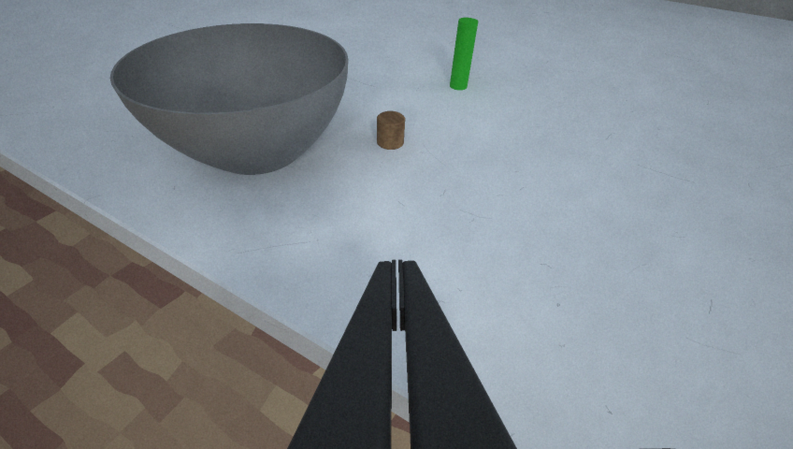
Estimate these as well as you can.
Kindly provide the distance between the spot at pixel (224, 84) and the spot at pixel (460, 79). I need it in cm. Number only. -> 22.5
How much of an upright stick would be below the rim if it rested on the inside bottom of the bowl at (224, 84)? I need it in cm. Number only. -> 6.7
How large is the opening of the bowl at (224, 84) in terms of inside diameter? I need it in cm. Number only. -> 14.8
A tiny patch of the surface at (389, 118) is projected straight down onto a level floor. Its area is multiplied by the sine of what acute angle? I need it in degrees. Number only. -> 90
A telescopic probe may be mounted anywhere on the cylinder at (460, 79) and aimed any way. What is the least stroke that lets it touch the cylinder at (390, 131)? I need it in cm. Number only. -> 11.4
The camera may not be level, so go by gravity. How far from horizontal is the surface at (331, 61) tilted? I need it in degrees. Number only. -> 75
